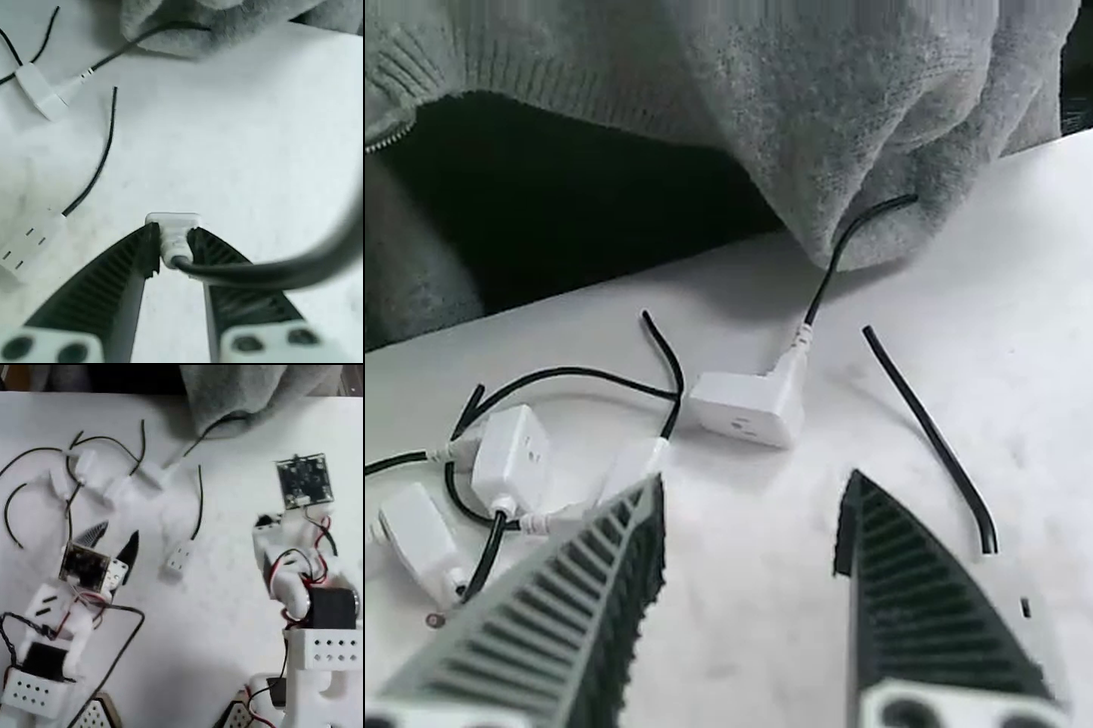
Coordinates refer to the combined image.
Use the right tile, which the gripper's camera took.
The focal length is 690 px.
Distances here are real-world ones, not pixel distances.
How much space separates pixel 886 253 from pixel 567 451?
16.9cm

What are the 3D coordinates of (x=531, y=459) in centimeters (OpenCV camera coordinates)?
(-7.9, 3.8, 27.3)

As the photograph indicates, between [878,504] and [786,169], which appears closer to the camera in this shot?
[878,504]

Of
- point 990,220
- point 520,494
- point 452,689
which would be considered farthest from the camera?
point 990,220

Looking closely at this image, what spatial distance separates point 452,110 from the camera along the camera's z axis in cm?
36.4

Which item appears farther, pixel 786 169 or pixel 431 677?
pixel 786 169

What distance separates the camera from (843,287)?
0.329 m

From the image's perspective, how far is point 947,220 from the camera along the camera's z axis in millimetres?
353

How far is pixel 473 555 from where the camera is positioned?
0.252 meters

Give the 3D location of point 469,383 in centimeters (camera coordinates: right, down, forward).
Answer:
(-12.3, 0.9, 31.9)

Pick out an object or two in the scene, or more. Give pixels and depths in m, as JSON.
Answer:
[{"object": "knitted garment", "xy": [675, 92], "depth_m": 0.338}]

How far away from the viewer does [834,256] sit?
12.38 inches

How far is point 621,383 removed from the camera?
11.82 inches

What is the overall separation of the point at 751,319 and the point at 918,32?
13.4 cm

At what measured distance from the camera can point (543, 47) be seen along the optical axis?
327 millimetres

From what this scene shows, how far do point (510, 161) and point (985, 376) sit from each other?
11.11 inches

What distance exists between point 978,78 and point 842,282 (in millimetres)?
102

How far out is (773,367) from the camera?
29.8 centimetres
